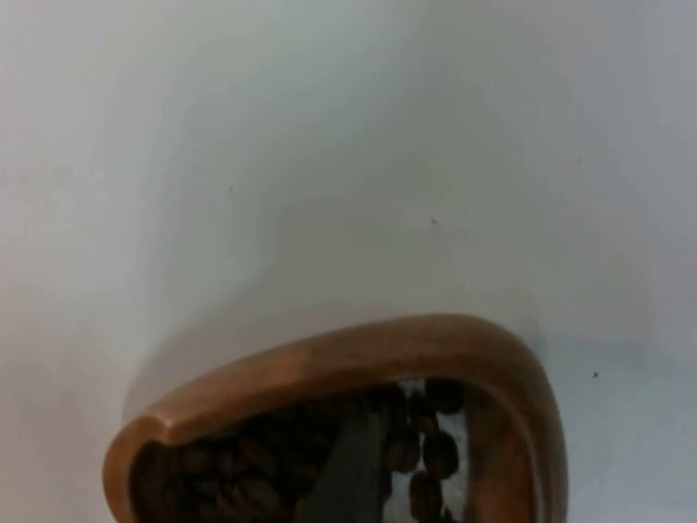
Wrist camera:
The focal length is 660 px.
Depth difference? point (149, 136) vs. point (371, 471). Roughly is fine. Answer: 0.05 metres
Point (345, 38) and point (112, 104): distance? Roughly is fine. Answer: 0.05 metres
Give me the depth of point (474, 129). Roughly is fine. Answer: 0.14 metres
